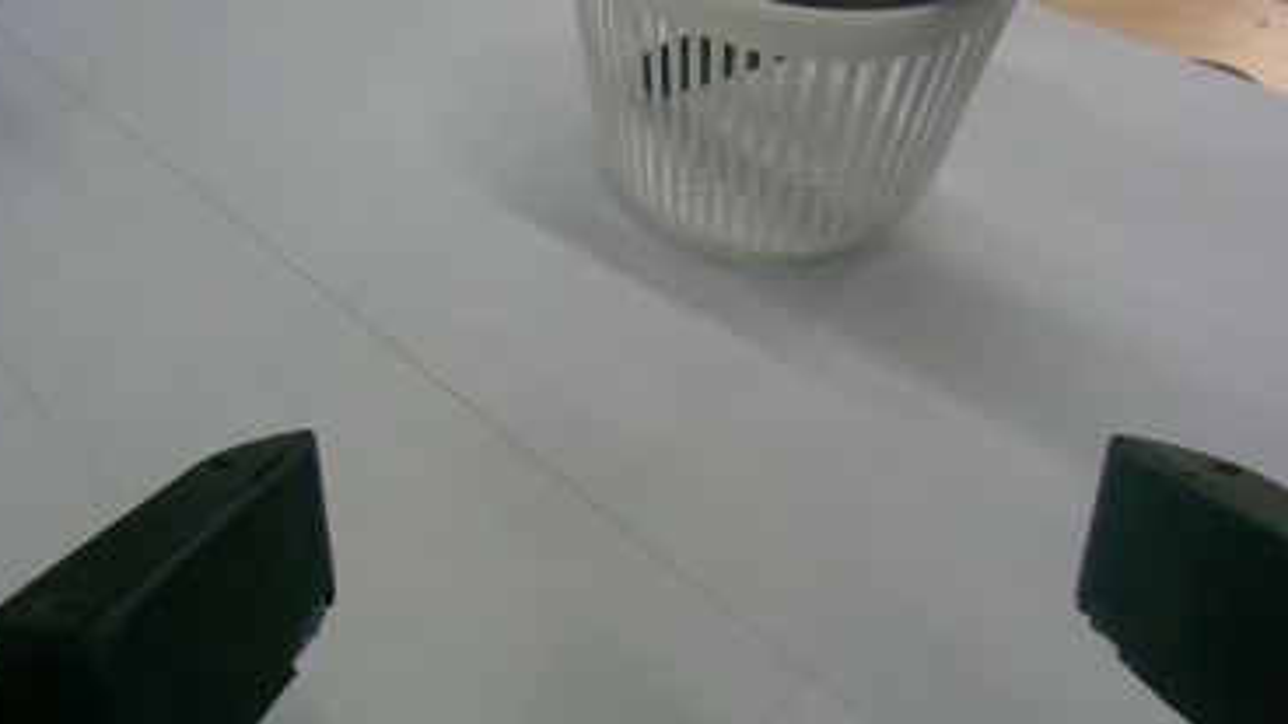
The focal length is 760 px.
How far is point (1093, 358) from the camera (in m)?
0.238
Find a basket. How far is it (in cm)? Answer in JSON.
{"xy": [778, 110], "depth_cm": 20.8}
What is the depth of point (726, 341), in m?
0.250
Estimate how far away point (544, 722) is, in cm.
19.3
